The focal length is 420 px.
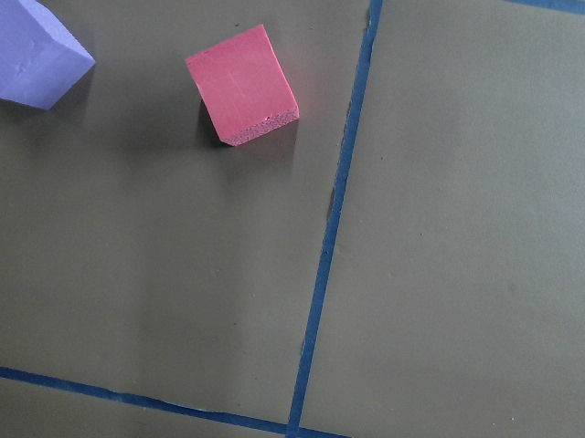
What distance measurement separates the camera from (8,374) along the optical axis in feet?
1.242

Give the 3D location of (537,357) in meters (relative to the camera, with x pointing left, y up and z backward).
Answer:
(-0.206, -0.119, -0.358)

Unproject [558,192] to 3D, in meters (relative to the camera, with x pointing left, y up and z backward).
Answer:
(-0.218, 0.020, -0.348)

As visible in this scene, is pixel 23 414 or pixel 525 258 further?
pixel 23 414

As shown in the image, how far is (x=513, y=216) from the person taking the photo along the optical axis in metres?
0.351

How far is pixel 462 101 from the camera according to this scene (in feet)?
1.131

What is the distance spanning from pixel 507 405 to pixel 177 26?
42.4 centimetres

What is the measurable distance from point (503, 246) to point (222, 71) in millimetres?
264

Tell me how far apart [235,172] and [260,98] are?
84 millimetres

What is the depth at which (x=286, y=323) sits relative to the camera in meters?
0.366

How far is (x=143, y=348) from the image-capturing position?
14.67 inches

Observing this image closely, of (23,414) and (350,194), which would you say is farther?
(23,414)

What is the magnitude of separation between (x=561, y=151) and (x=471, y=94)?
0.088m

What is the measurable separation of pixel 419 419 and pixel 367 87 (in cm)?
28.6

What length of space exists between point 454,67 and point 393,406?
290mm

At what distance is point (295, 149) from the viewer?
1.160 feet

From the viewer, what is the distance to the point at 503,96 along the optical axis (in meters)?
0.343

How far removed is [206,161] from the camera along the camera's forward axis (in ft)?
1.174

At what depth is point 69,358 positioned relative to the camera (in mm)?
376

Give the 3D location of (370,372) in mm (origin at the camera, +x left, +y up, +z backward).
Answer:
(-66, -134, -364)
